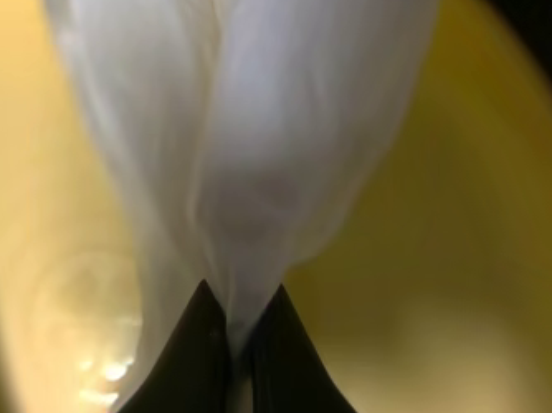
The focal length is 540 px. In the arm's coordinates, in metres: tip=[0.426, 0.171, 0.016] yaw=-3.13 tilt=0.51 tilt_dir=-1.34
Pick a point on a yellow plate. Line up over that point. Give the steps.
Yellow plate: at (463, 294)
Where the gripper would land: (240, 305)
Offset right in the picture ~ 0.043 m
Offset up in the picture ~ 0.004 m
Picture right, in the arm's axes = (cos(yaw), sin(yaw)) = (cos(-3.13), sin(-3.13)) = (-1.000, -0.012)
Picture up, in the arm's axes = (-sin(yaw), cos(yaw)) = (0.012, -1.000)
Move = offset right * picture right + offset up * picture up = 0.043 * (-1.000, -0.012) + 0.004 * (0.012, -1.000) = (-0.043, -0.005) m
Target = tip + move = (0.426, 0.171) + (-0.043, -0.005) = (0.383, 0.166) m
Distance to move = sqrt((-0.043)**2 + (-0.005)**2) = 0.043 m
Lined up before moving (within 0.02 m)? 0.043 >= 0.02, so no
